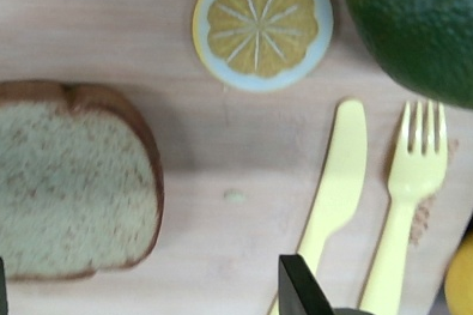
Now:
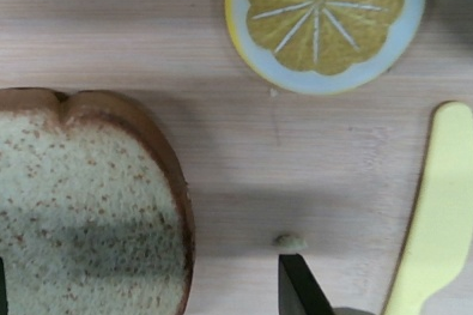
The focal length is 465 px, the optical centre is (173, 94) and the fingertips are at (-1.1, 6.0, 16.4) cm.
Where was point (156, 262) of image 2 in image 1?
[135, 210]
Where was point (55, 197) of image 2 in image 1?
[62, 163]
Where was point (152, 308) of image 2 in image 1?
[131, 244]
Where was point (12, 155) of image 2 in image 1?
[30, 132]
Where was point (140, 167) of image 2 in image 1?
[127, 142]
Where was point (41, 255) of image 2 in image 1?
[48, 205]
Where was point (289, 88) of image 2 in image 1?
[236, 86]
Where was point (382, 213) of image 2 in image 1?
[300, 176]
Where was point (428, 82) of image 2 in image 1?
[334, 84]
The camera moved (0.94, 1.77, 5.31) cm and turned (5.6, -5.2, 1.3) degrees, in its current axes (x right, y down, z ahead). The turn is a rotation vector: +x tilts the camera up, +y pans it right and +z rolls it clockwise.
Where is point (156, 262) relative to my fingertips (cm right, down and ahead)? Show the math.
Same point in image 1: (135, 210)
Lens distortion: small
Without the rotation = (135, 210) rotated by (-5.6, 5.2, -1.3) degrees = (180, 260)
Disparity in x = 180 - 156 = 24 px
Pixels from centre = 180 - 173 = 7 px
Depth = (focal length * move right - pixels from centre * move ahead) / disparity = (465 * 0.94 - 7 * 5.31) / 24 = (437.1 - 37.17) / 24 = 399.93 / 24 = 16.7 cm
Right of the camera = (x - centre x) * depth / focal length = (156 - 173) * 16.7 / 465 = -0.6 cm
Down from the camera = (y - centre y) * depth / focal length = (262 - 94) * 16.7 / 465 = 6.0 cm
From the fingertips = (right, down, depth) - fingertips = (-0.6, 6.0, 16.7) - (-1.1, 6.0, 16.4) = (0.5, 0.0, 0.3) cm
Between the fingers? yes
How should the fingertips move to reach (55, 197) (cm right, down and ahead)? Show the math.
Same point in image 1: (62, 163)
Lens distortion: small
Without the rotation = (62, 163) rotated by (-5.6, 5.2, -1.3) degrees = (106, 211)
Disparity in x = 106 - 55 = 51 px
Pixels from centre = 106 - 173 = -67 px
Depth = (focal length * move right - pixels from centre * move ahead) / disparity = (465 * 0.94 - (-67) * 5.31) / 51 = (437.1 - (-355.77)) / 51 = 792.87 / 51 = 15.5 cm
Right of the camera = (x - centre x) * depth / focal length = (55 - 173) * 15.5 / 465 = -3.9 cm
Down from the camera = (y - centre y) * depth / focal length = (197 - 94) * 15.5 / 465 = 3.4 cm
From the fingertips = (right, down, depth) - fingertips = (-3.9, 3.4, 15.5) - (-1.1, 6.0, 16.4) = (-2.8, -2.6, -0.9) cm
Between the fingers? no
